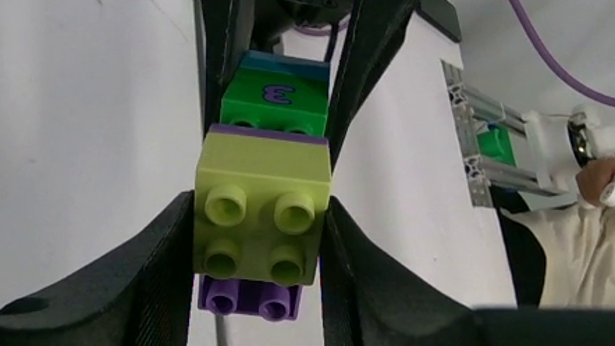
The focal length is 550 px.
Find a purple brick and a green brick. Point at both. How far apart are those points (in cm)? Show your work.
Purple brick: pixel (233, 296), depth: about 13.7 cm
Green brick: pixel (273, 102), depth: about 16.0 cm
Gap across the image: about 5.2 cm
Depth gap = 16.0 - 13.7 = 2.3 cm
Straight-line distance = sqrt(gap across the image^2 + depth gap^2) = sqrt(5.2^2 + 2.3^2) = 5.7 cm
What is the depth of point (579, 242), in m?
0.97
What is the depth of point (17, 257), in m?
0.31
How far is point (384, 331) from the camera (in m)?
0.07
